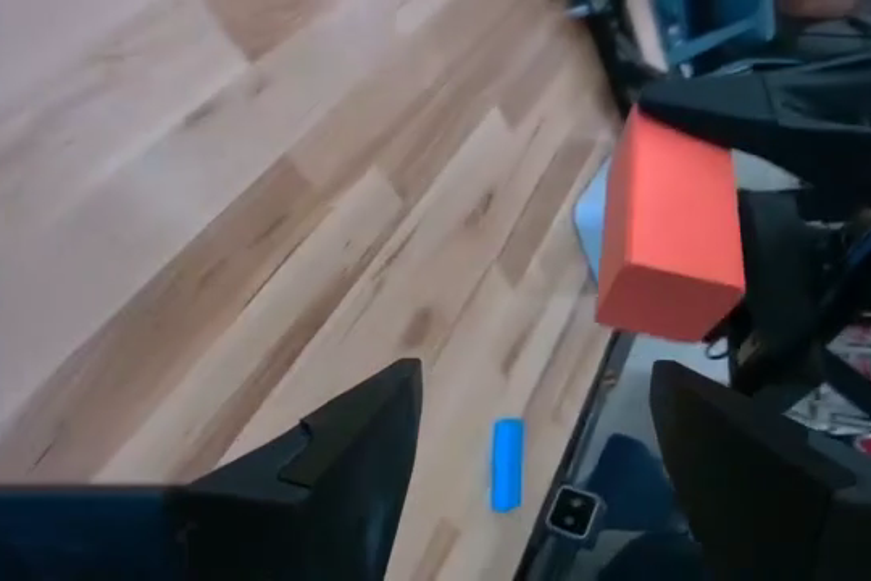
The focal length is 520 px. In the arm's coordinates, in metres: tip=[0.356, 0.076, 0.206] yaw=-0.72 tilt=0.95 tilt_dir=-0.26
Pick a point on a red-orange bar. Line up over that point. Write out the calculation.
Red-orange bar: at (673, 281)
Where the gripper would land: (155, 341)
Gap right in the image ≈ 0.042 m
Gap up in the image ≈ 0.023 m
Image right, in the arm's axes = (cos(yaw), sin(yaw)) = (cos(-0.72), sin(-0.72)) = (0.752, -0.659)
Image up, in the arm's axes = (-sin(yaw), cos(yaw)) = (0.659, 0.752)
Move = gap right × image right + gap up × image up = 0.042 × (0.752, -0.659) + 0.023 × (0.659, 0.752) = (0.047, -0.010) m
New position = tip + move = (0.356, 0.076) + (0.047, -0.010) = (0.403, 0.066) m
Distance to move = √(0.047² + (-0.010)²) = 0.048 m
Lined up before the move (within 0.02 m)? 0.048 ≥ 0.02, so no
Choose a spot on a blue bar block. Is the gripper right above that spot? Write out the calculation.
Blue bar block: at (507, 430)
Where the gripper would land: (155, 341)
Gap right in the image ≈ 0.271 m
Gap up in the image ≈ -0.092 m
Image right, in the arm's axes = (cos(yaw), sin(yaw)) = (cos(-0.72), sin(-0.72)) = (0.752, -0.659)
Image up, in the arm's axes = (-sin(yaw), cos(yaw)) = (0.659, 0.752)
Move = gap right × image right + gap up × image up = 0.271 × (0.752, -0.659) + (-0.092) × (0.659, 0.752) = (0.143, -0.248) m
New position = tip + move = (0.356, 0.076) + (0.143, -0.248) = (0.499, -0.172) m
Distance to move = √(0.143² + (-0.248)²) = 0.286 m
Lined up (within 0.02 m)? 0.286 ≥ 0.02, so no
